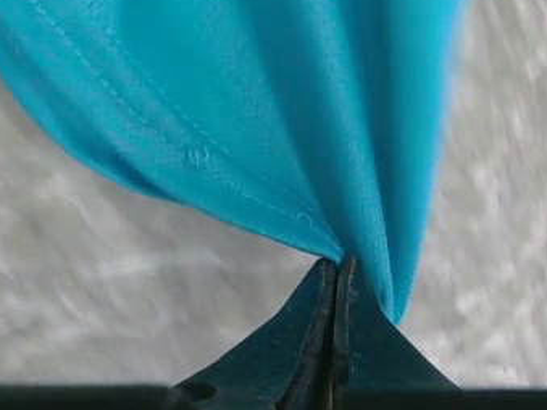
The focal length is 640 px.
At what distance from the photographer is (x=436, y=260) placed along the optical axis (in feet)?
0.962

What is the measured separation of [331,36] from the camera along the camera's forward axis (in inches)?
6.18

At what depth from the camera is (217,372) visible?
8.4 cm

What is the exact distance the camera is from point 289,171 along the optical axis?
6.42 inches

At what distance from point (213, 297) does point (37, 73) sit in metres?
0.111

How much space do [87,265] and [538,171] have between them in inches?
8.16

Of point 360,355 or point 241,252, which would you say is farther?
point 241,252

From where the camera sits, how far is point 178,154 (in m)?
0.171

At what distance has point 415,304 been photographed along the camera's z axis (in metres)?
0.300

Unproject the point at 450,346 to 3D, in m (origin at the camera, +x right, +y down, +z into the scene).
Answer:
(0.093, 0.074, 0.324)

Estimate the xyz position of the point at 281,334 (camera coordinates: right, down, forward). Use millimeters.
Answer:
(1, 20, 97)

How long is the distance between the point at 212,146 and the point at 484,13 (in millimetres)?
140

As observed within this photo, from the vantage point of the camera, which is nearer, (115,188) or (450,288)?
(115,188)

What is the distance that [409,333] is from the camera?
307mm

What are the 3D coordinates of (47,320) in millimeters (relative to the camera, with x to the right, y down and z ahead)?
(-76, 39, 228)

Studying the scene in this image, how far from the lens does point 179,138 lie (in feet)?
0.562

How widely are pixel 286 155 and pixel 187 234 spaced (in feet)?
0.272

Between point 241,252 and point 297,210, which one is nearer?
point 297,210

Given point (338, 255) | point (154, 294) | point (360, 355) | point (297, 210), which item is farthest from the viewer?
point (154, 294)

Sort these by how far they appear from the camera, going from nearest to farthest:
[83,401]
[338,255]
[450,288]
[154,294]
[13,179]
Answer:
[83,401] → [338,255] → [13,179] → [154,294] → [450,288]

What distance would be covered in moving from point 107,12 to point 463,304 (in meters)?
0.225

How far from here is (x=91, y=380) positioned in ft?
0.805

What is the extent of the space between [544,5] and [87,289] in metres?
0.214
